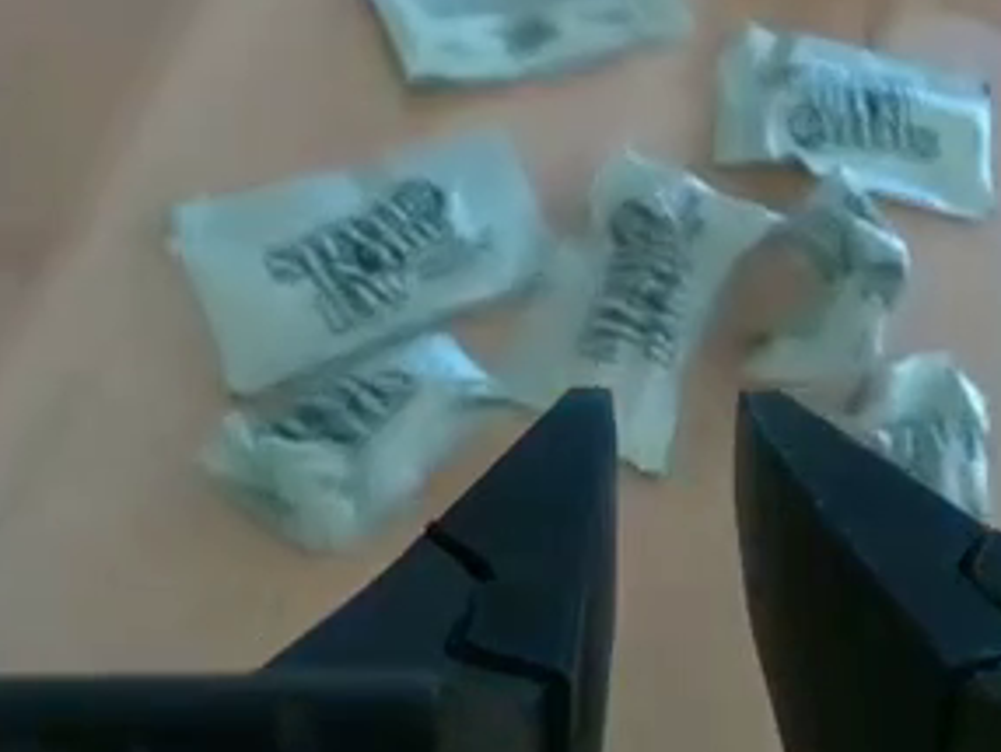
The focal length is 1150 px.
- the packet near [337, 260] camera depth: 19 centimeters.
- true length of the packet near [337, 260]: 6 centimeters.
